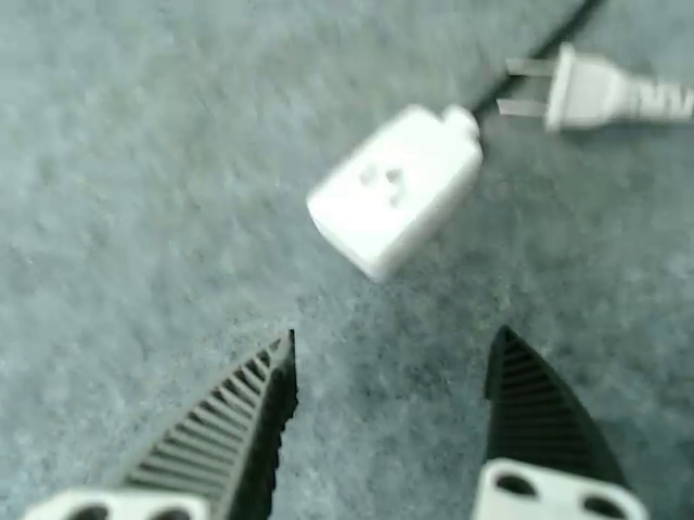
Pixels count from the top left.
What's the distance from my viewpoint to the surface at (278, 254) in inches? Round it. Number only. 7
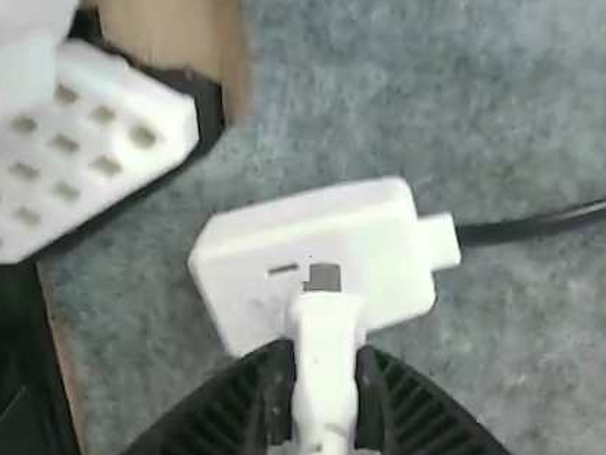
What's the distance from my viewpoint to the boxy white socket at (331, 259) in inches? Round it. Number only. 5
